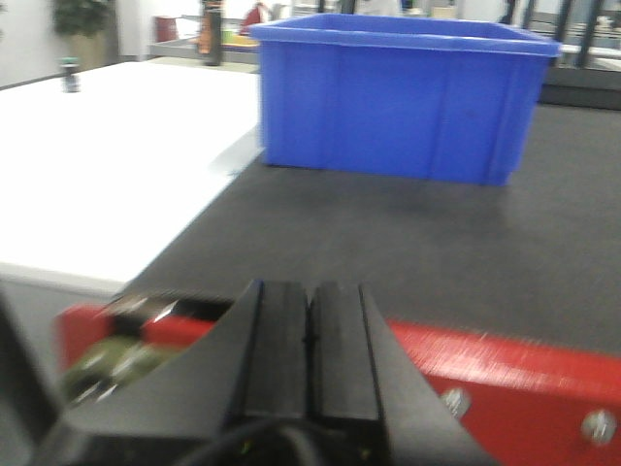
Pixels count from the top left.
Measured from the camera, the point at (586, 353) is 0.311 metres away.
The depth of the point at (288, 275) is 0.404 metres.
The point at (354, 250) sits 0.445 metres from the camera.
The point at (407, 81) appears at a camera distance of 0.569 metres.
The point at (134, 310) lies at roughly 0.347 metres from the camera.
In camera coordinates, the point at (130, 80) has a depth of 1.374 metres.
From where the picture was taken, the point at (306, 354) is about 0.092 metres away.
